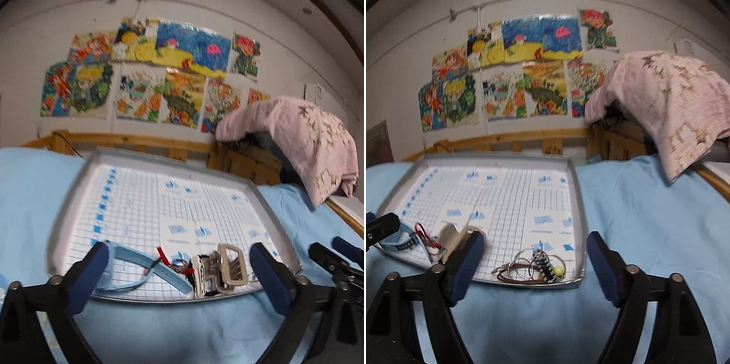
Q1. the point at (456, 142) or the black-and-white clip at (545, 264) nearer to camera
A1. black-and-white clip at (545, 264)

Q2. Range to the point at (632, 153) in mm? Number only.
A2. 650

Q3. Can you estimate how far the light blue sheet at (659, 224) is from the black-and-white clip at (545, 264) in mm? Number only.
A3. 156

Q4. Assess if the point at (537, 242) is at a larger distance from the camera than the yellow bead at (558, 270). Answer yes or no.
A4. yes

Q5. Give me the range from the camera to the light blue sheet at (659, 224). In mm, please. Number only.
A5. 190

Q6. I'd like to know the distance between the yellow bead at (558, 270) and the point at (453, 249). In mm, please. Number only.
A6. 123

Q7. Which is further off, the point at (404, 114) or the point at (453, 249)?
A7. point at (404, 114)

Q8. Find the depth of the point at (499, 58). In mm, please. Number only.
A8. 856

